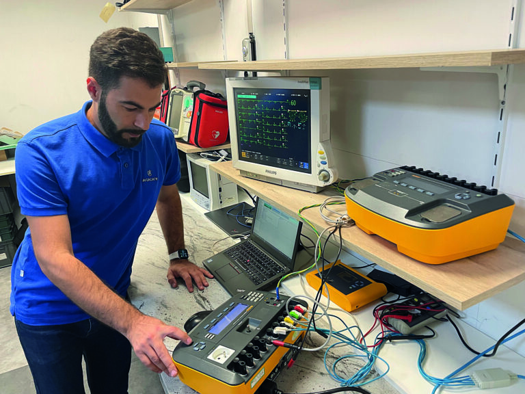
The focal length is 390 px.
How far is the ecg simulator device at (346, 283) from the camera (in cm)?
124.3
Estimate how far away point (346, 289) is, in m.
1.219
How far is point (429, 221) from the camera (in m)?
0.861
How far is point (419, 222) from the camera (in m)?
0.861
